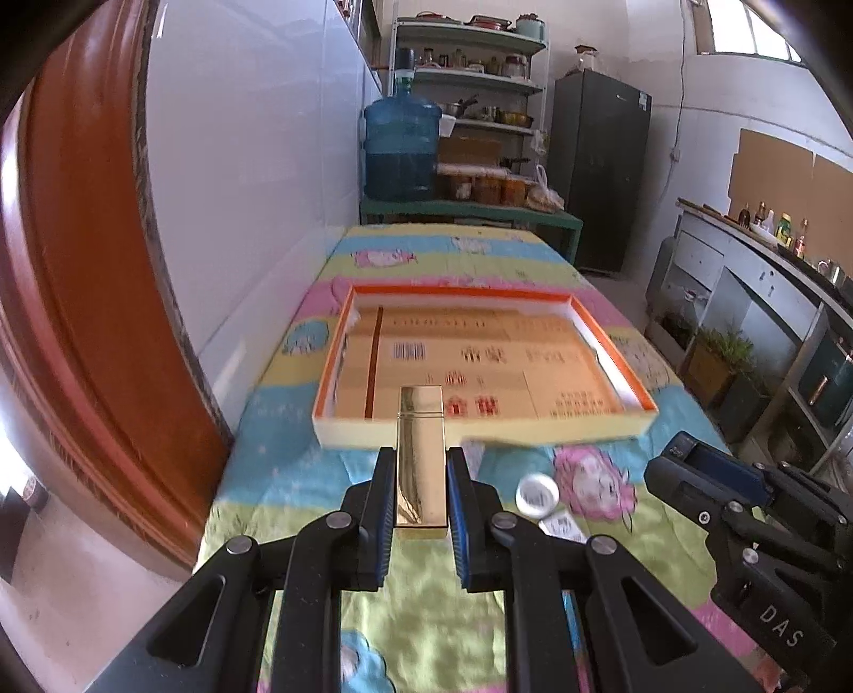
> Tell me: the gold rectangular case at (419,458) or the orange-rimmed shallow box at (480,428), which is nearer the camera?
gold rectangular case
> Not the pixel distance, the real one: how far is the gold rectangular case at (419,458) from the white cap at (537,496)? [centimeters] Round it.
14
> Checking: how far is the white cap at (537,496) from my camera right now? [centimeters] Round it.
21
